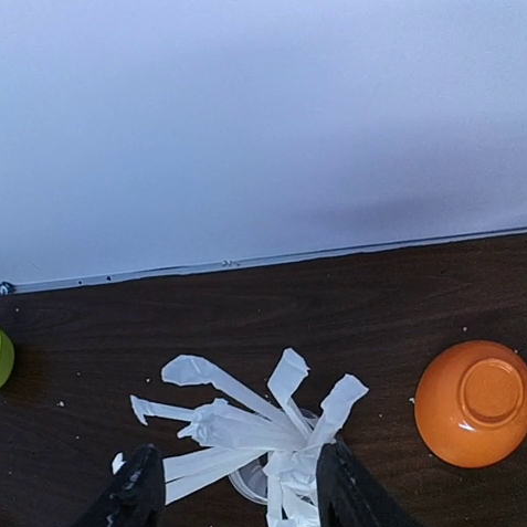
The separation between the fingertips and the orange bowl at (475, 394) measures 238 millimeters.
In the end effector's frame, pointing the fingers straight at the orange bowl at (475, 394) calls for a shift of 184 millimeters right and 100 millimeters down.
